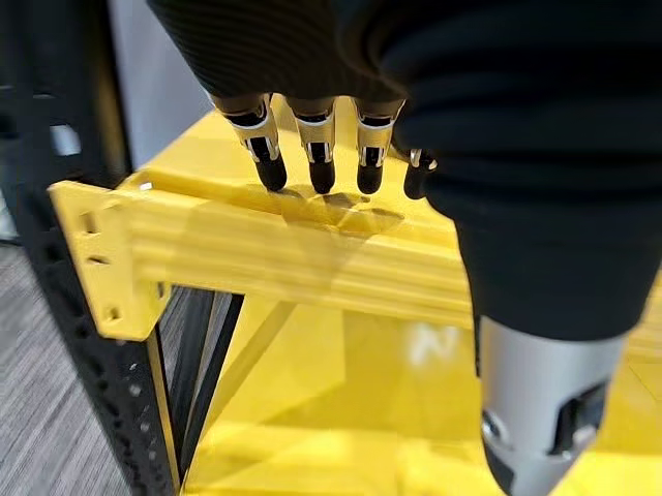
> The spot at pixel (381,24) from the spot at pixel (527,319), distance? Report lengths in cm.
5.7 cm.
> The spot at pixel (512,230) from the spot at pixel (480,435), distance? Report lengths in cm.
45.7 cm.
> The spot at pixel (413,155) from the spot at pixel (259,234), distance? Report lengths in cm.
9.8 cm.
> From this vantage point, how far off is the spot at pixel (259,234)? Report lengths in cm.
13.4 cm.
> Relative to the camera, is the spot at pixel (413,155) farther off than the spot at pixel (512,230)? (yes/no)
Yes.
